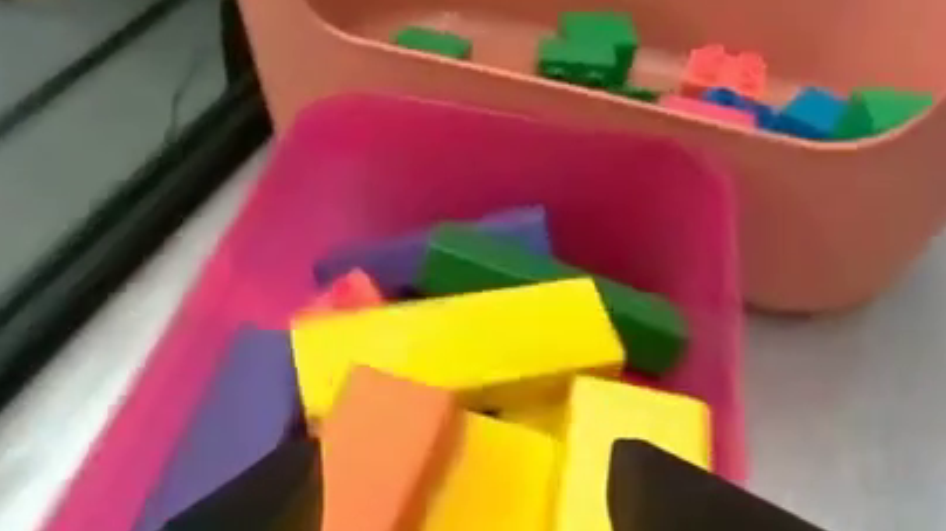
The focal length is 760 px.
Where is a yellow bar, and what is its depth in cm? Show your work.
Position in the image: (492, 347)
Edge pixels: (297, 377), (615, 332)
Span in the image = sqrt((615 - 297)^2 + (377 - 332)^2) = 321 px
Actual span: about 7.4 cm
Distance from the camera = focal length * actual span / span in the image = 760 * 7.4 / 321 = 17.5 cm
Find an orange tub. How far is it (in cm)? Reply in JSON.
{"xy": [876, 1], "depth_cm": 31.1}
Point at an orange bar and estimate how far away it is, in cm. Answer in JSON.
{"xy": [387, 429], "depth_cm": 15.6}
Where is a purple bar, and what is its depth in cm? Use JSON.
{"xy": [247, 412], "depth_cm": 18.1}
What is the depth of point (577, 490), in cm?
14.9
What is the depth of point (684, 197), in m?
0.222
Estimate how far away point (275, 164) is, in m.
0.211
